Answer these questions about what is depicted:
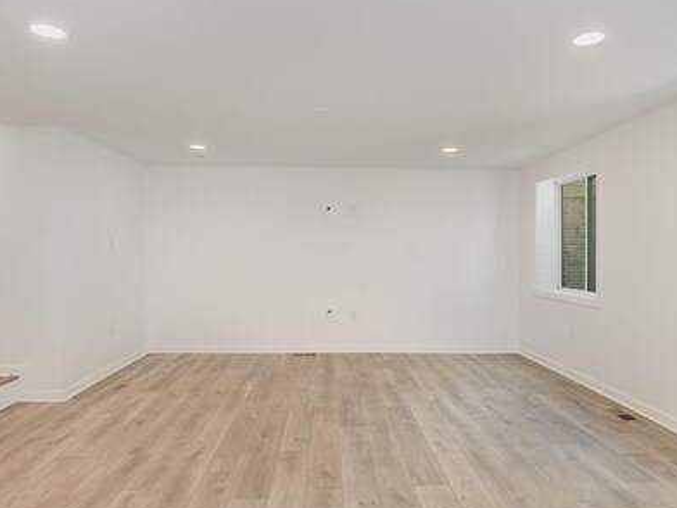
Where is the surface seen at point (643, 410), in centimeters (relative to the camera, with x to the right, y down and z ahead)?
(236, 121, 356)

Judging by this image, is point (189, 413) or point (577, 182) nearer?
point (189, 413)

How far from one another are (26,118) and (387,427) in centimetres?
377

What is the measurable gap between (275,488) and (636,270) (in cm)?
320

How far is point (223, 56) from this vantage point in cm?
264

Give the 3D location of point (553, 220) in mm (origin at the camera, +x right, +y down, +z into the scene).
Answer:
(2544, -390, 5519)

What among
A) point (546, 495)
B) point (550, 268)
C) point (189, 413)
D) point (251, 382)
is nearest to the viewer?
point (546, 495)

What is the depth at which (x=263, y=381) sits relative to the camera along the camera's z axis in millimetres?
4699

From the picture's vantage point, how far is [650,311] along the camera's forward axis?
3.55 metres

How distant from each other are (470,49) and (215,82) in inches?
61.9

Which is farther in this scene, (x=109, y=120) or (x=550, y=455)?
(x=109, y=120)

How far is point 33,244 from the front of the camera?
13.7ft

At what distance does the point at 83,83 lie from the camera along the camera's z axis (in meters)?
3.12

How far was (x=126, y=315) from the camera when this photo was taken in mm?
5515

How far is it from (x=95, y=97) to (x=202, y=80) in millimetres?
928

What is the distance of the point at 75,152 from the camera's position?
448 centimetres

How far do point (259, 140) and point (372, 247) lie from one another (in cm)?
211

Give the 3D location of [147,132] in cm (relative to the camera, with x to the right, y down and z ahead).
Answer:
(-171, -109, 437)

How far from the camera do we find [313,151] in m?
5.11

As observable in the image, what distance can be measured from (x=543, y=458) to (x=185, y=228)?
4778 mm

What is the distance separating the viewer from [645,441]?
120 inches

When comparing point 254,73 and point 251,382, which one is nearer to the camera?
point 254,73

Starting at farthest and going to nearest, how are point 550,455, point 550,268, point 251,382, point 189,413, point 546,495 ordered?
point 550,268
point 251,382
point 189,413
point 550,455
point 546,495
